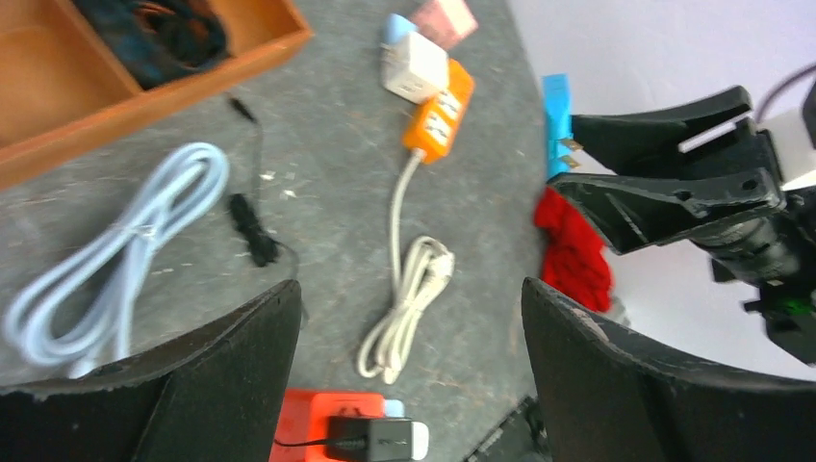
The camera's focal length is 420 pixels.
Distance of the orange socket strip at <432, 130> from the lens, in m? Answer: About 0.504 m.
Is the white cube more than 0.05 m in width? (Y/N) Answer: Y.
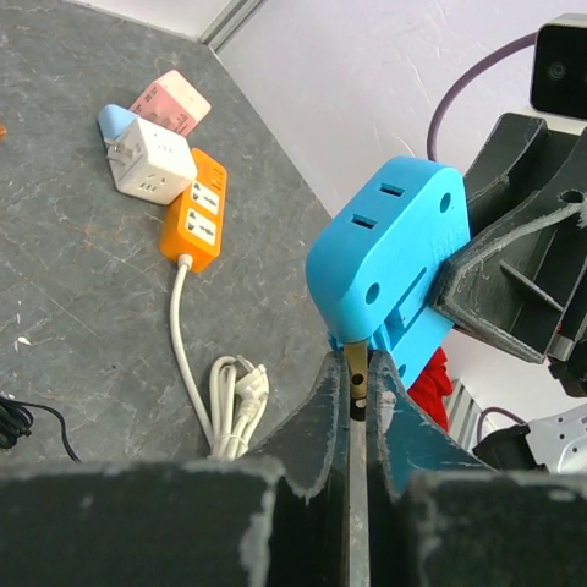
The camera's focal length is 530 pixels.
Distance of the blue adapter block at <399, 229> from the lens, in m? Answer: About 0.135 m.
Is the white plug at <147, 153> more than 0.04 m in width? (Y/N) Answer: Y.
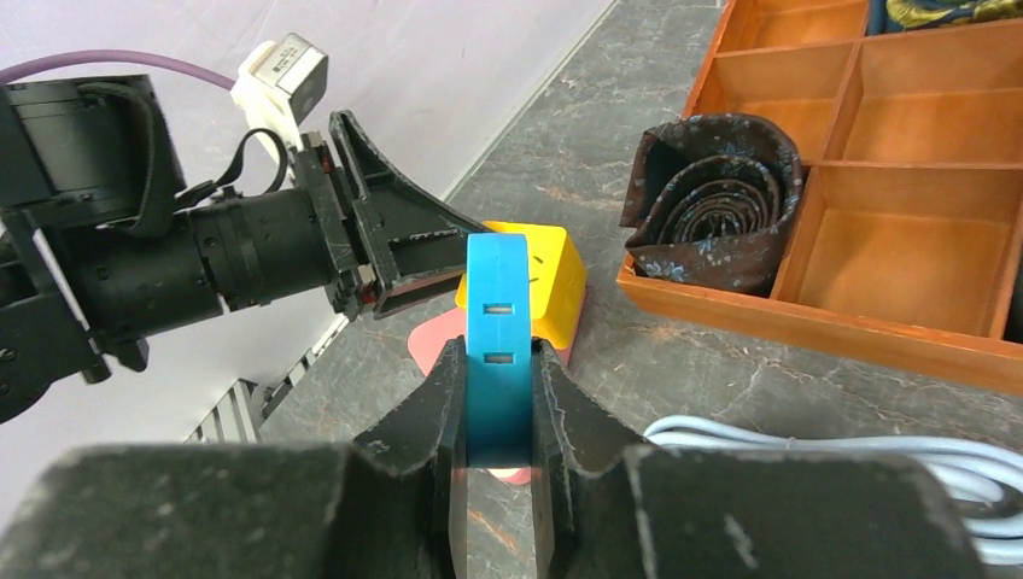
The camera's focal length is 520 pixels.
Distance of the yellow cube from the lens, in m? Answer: About 0.300 m.
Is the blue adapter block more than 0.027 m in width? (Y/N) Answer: N.
